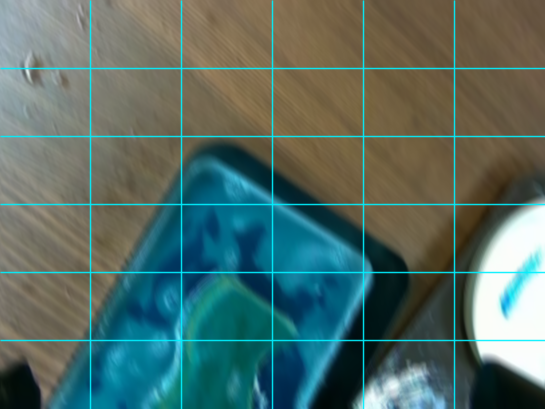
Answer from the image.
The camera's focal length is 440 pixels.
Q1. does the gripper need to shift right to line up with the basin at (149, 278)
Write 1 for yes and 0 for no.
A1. 0

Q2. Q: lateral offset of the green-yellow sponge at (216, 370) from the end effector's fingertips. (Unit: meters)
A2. Left: 0.026 m

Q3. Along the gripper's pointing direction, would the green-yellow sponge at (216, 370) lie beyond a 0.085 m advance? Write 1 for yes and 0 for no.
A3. 1

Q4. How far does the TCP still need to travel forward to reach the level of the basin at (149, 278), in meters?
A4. About 0.177 m

